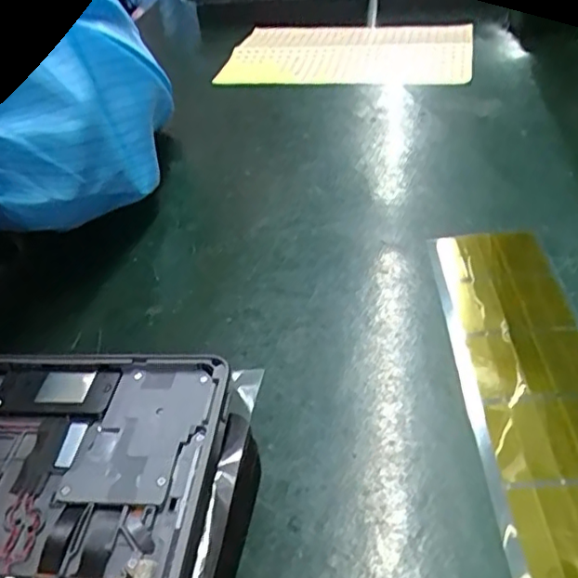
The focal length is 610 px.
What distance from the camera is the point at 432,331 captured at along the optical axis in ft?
0.798

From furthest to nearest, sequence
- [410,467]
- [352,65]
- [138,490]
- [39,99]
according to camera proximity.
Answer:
[352,65], [39,99], [410,467], [138,490]

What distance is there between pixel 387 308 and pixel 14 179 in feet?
0.516

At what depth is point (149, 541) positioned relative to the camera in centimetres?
15.6

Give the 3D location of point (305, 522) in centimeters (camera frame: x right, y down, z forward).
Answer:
(0.5, 7.0, 18.5)

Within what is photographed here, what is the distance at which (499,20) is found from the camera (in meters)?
0.549

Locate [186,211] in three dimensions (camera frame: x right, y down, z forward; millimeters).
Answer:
(-55, -41, 327)

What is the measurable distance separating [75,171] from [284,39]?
0.346m

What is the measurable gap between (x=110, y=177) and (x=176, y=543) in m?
0.182

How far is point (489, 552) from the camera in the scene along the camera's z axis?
0.557ft

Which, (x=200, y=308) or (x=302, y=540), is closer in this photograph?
(x=302, y=540)

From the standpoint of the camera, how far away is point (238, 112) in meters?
0.429

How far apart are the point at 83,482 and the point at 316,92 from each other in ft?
1.110

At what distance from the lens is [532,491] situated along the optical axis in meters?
0.183

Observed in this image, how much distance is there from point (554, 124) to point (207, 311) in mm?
266

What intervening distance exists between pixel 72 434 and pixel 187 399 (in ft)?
0.117

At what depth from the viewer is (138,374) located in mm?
198

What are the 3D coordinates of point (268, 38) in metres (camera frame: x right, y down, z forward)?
(-0.019, -0.223, 0.548)

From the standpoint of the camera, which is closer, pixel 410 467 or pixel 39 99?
pixel 410 467

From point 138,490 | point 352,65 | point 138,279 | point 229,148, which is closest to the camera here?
point 138,490

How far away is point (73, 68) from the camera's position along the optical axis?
27.7cm

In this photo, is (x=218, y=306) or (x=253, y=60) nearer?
(x=218, y=306)

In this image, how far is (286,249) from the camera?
29.2 cm
